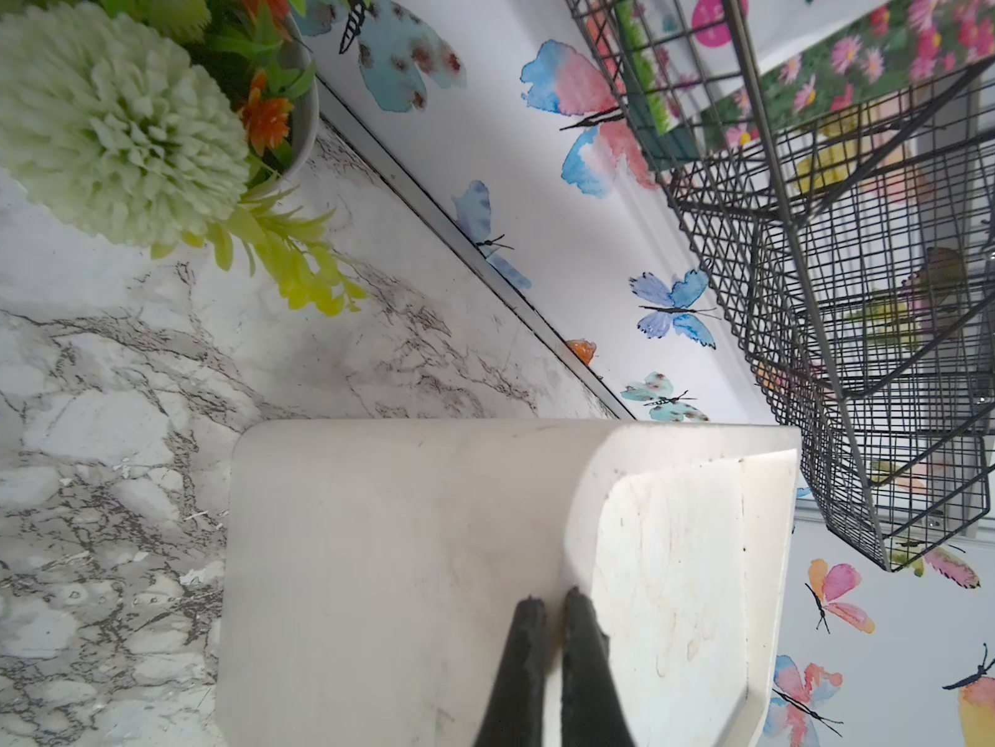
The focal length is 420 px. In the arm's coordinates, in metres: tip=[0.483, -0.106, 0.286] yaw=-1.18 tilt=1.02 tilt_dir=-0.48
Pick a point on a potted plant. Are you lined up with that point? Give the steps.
Potted plant: at (147, 107)
Going straight down, the gripper lands at: (465, 593)
Gap right in the image ≈ -0.061 m
Gap up in the image ≈ 0.130 m
Image right, in the arm's axes = (cos(yaw), sin(yaw)) = (cos(-1.18), sin(-1.18)) = (0.381, -0.925)
Image up, in the arm's axes = (-sin(yaw), cos(yaw)) = (0.925, 0.381)
Move = gap right × image right + gap up × image up = -0.061 × (0.381, -0.925) + 0.130 × (0.925, 0.381) = (0.097, 0.106) m
Target = tip + move = (0.483, -0.106) + (0.097, 0.106) = (0.580, 0.000) m
Length of the move = √(0.097² + 0.106²) = 0.144 m
Lined up (within 0.02 m)? 0.144 ≥ 0.02, so no
